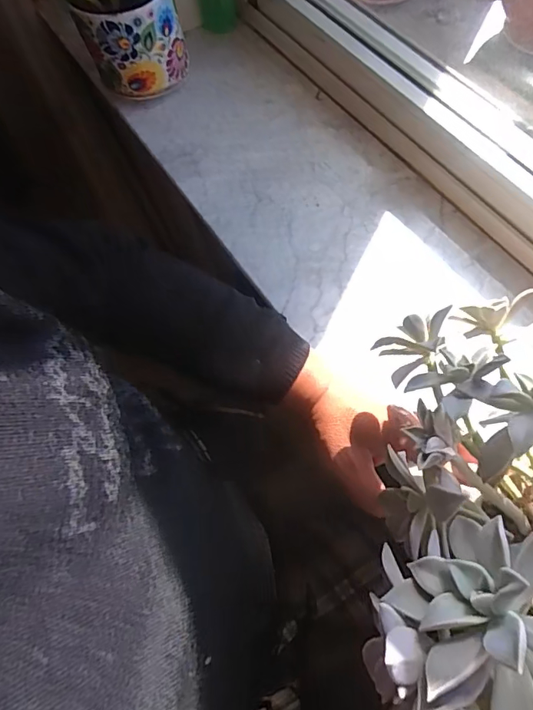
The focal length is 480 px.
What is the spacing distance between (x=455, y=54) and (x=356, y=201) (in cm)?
35.6

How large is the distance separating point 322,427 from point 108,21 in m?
0.523

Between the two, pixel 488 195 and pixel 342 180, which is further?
pixel 342 180

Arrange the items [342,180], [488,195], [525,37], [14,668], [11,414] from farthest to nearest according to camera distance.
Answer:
[525,37]
[342,180]
[488,195]
[11,414]
[14,668]

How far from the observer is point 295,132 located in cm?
60.2

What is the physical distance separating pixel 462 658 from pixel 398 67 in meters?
0.572

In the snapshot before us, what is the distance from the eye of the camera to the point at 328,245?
20.83 inches

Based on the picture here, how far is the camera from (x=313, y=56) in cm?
61.2

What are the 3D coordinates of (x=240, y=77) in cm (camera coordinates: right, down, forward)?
(-3.7, -40.2, 65.1)

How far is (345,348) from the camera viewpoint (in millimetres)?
513

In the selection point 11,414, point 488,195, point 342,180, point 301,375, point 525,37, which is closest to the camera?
point 11,414

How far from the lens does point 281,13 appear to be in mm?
622

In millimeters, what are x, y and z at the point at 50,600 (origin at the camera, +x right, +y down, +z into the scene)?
(-93, 105, 243)

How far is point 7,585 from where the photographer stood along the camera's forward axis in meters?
0.225

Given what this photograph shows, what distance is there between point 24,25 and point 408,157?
27.46 inches

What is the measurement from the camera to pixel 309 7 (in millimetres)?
577

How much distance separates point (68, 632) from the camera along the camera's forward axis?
245 mm

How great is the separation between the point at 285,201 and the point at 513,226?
266 millimetres

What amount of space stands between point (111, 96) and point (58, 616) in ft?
2.059

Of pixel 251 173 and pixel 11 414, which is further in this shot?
pixel 251 173

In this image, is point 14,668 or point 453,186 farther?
point 453,186

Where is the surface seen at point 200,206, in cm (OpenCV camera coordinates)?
(-7.7, -18.3, 57.3)

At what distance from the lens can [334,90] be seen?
60.4 centimetres
